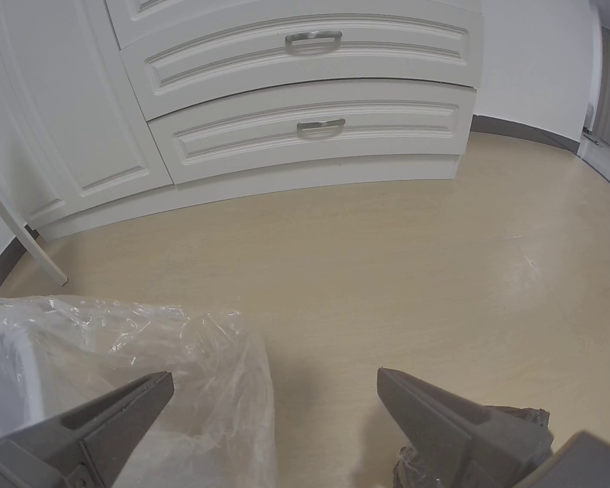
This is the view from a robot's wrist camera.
point x=271, y=306 camera range (m): 0.339
point x=343, y=369 distance to camera (m): 0.262
camera-to-point x=379, y=162 distance (m): 0.562
nearest to cam (point x=357, y=184|point x=460, y=355): point x=460, y=355
depth to point x=380, y=184 (m): 0.593
